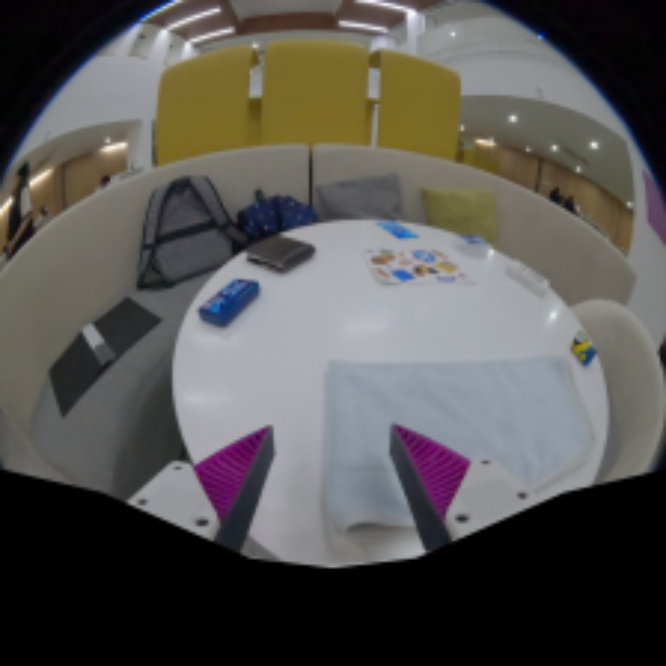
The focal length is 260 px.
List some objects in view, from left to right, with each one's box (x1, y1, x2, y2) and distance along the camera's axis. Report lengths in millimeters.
- gray backpack: [137, 175, 247, 288]; 872 mm
- blue tissue pack: [199, 279, 259, 327]; 362 mm
- dark brown wallet: [247, 235, 315, 274]; 469 mm
- gray pillow: [315, 172, 401, 220]; 1088 mm
- light blue towel: [324, 357, 595, 529]; 228 mm
- sticker sheet: [363, 250, 473, 285]; 492 mm
- blue card: [378, 220, 419, 238]; 661 mm
- yellow green pillow: [422, 190, 500, 244]; 1073 mm
- white box: [505, 262, 550, 297]; 482 mm

